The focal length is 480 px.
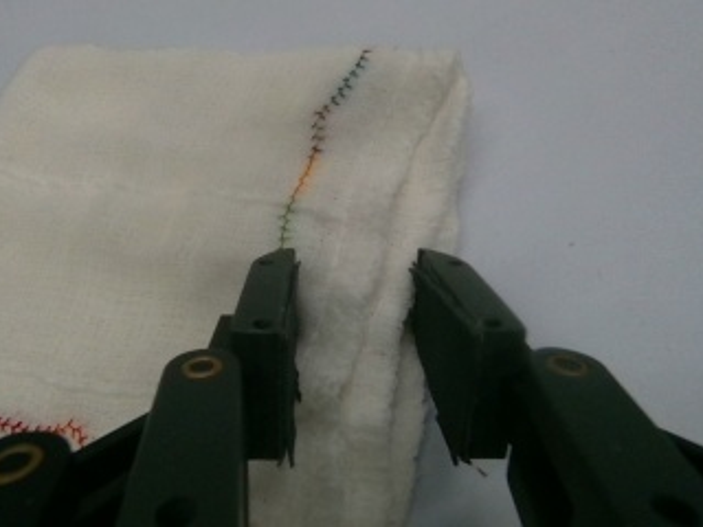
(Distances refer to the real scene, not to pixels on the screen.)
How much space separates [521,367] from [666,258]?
0.239ft

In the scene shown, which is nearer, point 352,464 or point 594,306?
point 352,464

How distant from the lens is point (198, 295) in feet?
0.328

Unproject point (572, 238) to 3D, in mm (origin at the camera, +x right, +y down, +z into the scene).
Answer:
(55, -6, 125)

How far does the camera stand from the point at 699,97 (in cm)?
14.0

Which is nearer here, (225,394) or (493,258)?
(225,394)

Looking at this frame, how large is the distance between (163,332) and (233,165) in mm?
43

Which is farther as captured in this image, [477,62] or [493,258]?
[477,62]

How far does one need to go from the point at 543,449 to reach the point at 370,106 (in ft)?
0.278

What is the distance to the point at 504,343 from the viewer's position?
0.232ft

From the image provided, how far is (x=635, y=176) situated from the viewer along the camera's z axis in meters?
0.131

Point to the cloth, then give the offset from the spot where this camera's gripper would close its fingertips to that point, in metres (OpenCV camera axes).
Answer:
(115, 220), offset (-0.057, -0.018, -0.002)

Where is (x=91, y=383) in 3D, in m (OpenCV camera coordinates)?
(-0.054, 0.025, 0.094)

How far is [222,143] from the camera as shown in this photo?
0.117 meters

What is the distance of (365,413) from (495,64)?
0.385 feet

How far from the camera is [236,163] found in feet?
0.371

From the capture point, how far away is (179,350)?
0.097 meters

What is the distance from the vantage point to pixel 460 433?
0.076m
